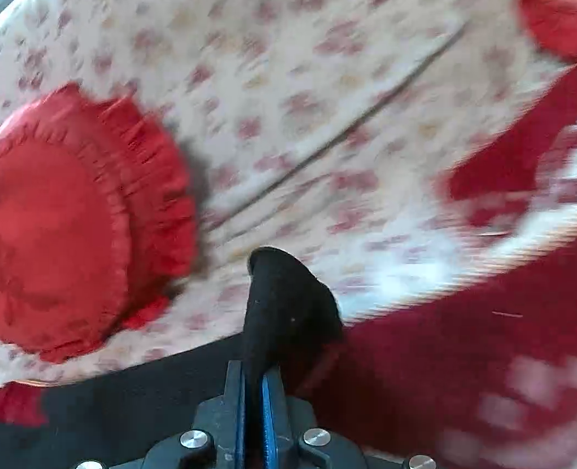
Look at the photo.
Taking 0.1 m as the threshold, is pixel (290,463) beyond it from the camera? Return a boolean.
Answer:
False
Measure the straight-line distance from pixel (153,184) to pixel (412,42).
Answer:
0.339 m.
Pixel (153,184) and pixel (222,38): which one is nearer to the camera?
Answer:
Pixel (153,184).
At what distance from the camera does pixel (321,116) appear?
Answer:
0.356 m.
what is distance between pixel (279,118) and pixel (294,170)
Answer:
0.061 m.
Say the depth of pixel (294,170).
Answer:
0.368 m.
